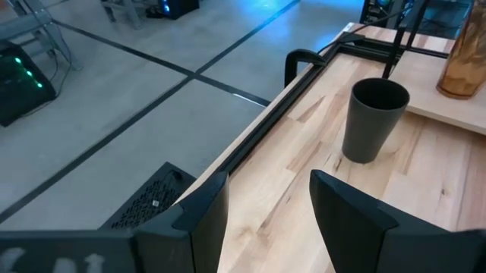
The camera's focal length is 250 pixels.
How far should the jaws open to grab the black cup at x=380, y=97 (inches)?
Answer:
2.7 in
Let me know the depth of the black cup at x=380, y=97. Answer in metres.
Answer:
0.391 m
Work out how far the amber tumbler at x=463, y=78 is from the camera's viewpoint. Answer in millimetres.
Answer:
434 mm
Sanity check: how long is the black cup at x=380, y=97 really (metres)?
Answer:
0.142 m
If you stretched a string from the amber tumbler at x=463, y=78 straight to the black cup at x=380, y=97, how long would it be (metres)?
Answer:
0.183 m
